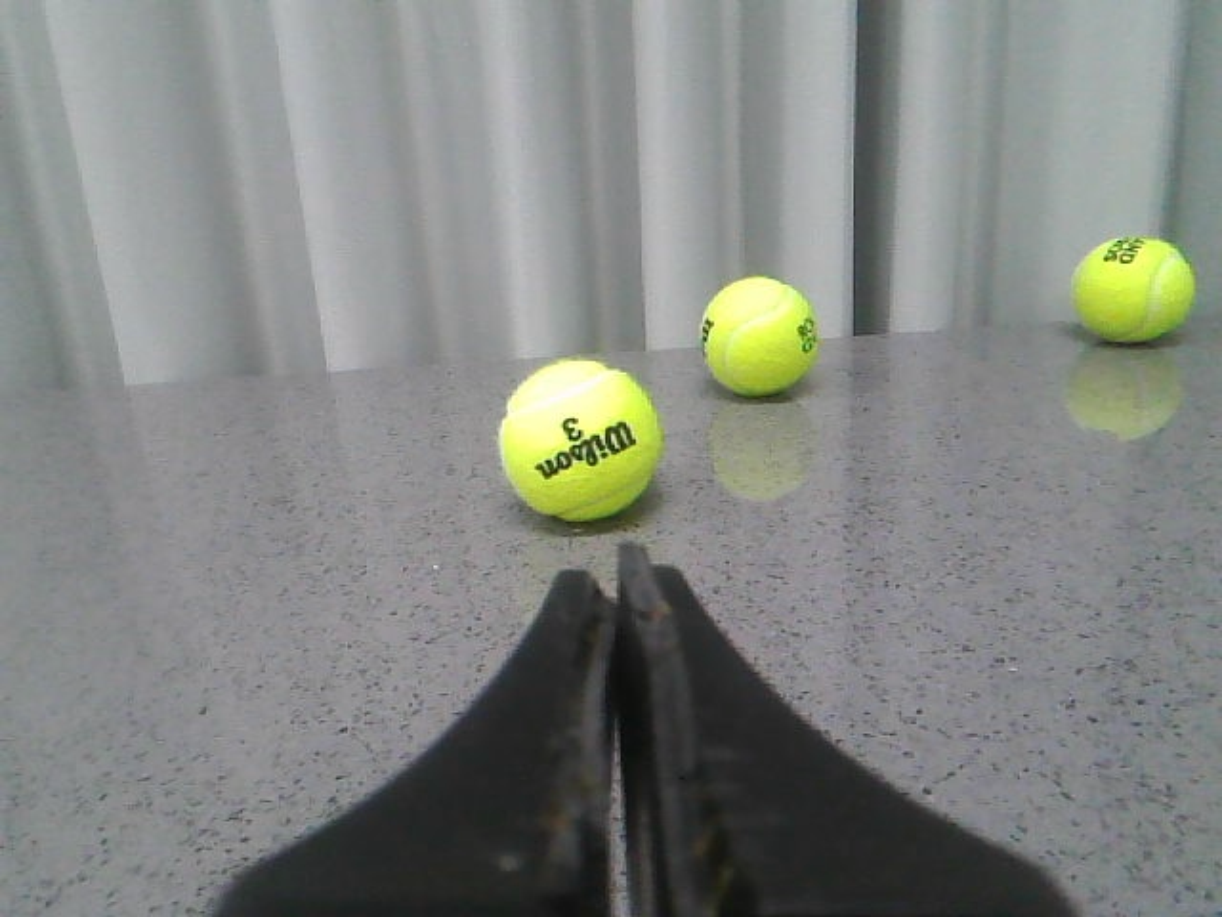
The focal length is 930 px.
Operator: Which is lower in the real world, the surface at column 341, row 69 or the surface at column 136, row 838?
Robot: surface at column 136, row 838
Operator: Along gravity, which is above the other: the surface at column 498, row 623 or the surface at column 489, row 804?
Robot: surface at column 489, row 804
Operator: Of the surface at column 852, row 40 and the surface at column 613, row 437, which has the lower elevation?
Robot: surface at column 613, row 437
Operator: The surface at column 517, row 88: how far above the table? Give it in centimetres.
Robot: 18.1
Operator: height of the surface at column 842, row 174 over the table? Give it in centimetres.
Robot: 11.1
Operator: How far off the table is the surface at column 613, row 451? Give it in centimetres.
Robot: 3.8
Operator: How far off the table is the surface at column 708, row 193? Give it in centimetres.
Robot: 10.4
